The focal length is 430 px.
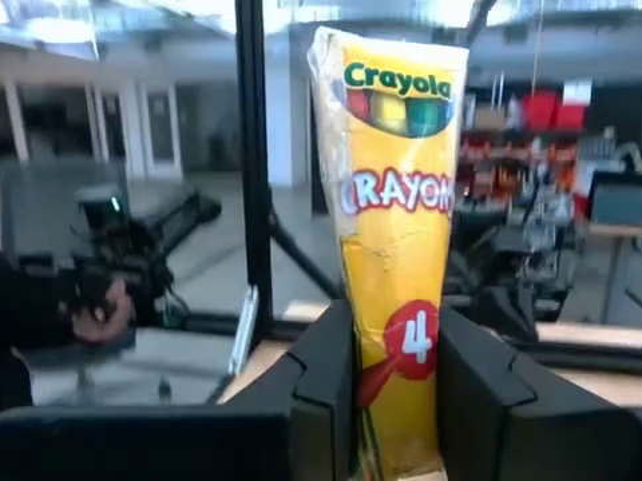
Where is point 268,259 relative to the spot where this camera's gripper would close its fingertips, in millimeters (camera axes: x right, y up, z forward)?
(-110, -16, 678)

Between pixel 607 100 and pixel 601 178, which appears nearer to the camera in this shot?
pixel 601 178

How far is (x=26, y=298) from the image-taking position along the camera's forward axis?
2.189 feet

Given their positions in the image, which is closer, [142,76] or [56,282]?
[56,282]

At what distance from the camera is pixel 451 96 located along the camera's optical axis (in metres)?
0.086

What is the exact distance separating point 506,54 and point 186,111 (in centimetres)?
278.6

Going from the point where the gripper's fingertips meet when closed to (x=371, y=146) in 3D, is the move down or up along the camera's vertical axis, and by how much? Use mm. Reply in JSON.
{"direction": "up", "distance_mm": 37}

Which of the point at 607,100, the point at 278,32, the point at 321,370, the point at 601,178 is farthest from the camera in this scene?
the point at 278,32

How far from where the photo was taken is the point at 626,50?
3.183 metres

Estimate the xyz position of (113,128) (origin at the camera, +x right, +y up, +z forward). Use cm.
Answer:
(-193.4, 104.1, 414.0)

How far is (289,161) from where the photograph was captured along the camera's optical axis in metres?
4.078

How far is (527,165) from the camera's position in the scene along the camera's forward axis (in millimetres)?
2060

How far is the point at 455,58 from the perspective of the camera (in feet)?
0.280

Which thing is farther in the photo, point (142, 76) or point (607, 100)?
point (142, 76)

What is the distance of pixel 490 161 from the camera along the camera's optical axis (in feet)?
6.987

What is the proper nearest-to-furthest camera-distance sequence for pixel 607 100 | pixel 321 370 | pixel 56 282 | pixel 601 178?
1. pixel 321 370
2. pixel 56 282
3. pixel 601 178
4. pixel 607 100

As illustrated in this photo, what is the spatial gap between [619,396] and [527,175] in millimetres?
1653

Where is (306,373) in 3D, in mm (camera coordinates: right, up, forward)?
(-2, -21, 67)

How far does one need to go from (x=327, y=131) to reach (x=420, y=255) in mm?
31

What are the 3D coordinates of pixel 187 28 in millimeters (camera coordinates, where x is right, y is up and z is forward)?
(-1160, 1854, 3851)

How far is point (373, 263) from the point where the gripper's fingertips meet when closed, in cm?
2.8

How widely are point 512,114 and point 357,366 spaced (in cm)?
226.0

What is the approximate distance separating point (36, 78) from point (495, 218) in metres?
4.738

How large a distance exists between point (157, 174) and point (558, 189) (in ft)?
11.370

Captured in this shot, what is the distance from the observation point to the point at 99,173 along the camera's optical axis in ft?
5.929

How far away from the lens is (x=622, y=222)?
195.8cm

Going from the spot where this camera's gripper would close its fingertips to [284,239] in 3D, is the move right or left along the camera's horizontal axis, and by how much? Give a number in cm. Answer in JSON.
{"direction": "left", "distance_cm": 8.0}
